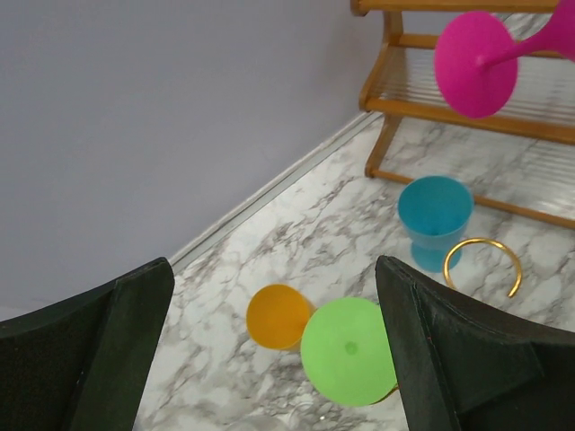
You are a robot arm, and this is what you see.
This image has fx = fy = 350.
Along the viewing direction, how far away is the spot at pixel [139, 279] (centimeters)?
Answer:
11.6 centimeters.
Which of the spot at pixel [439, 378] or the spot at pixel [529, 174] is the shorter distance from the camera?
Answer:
The spot at pixel [439, 378].
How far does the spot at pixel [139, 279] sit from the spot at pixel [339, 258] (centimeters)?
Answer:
51.6 centimeters.
